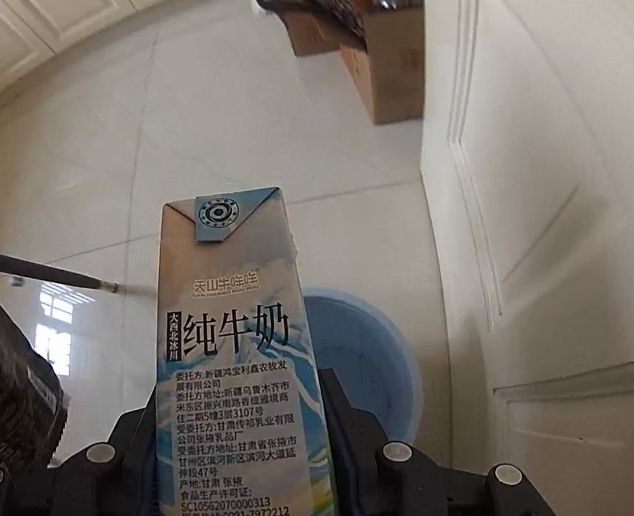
Input: Need depth of point (355,362) from the camera.
[a] 1.120 m
[b] 0.602 m
Output: b
Input: Which is farther out, point (68,200) or point (400,104)?
[a] point (68,200)
[b] point (400,104)
Output: a
Input: how far away is point (130,262) from the camera in this shot
[a] 6.347 m
[b] 0.818 m
[c] 3.207 m
[d] 1.620 m
Output: b
Input: How far from point (68,200) is point (400,104)?
[a] 0.313 m
[b] 1.574 m
[c] 0.919 m
[d] 0.536 m
Output: c
Input: For this image, determine the depth of point (409,10).
[a] 0.872 m
[b] 0.540 m
Output: b
Input: Would you say point (233,233) lies more than 0.059 m from where the camera is?
[a] Yes
[b] No
Output: a
Input: If I'm looking through this camera, how far away is point (213,350)?
[a] 0.089 m
[b] 0.040 m
[c] 0.060 m
Output: a
Input: Between point (213,350) and point (233,233), how far is it?
[a] 0.034 m
[b] 0.057 m
[c] 0.021 m
Output: a
